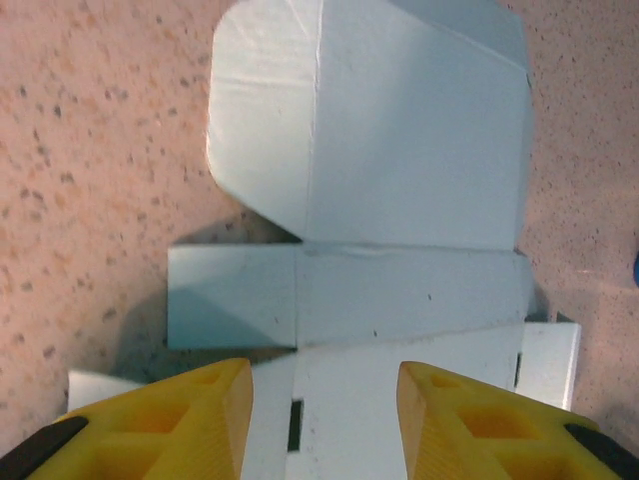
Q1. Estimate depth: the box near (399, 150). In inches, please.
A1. That's 6.7 in.

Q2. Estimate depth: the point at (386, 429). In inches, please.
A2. That's 6.5 in.

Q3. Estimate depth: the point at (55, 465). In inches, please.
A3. That's 2.1 in.

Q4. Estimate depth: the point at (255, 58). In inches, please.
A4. That's 5.6 in.

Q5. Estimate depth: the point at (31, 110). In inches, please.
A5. That's 4.4 in.

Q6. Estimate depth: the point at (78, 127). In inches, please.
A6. That's 4.7 in.

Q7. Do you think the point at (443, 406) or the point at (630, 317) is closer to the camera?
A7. Looks like the point at (443, 406).

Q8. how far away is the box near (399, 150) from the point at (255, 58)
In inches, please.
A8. Around 2.8 in.

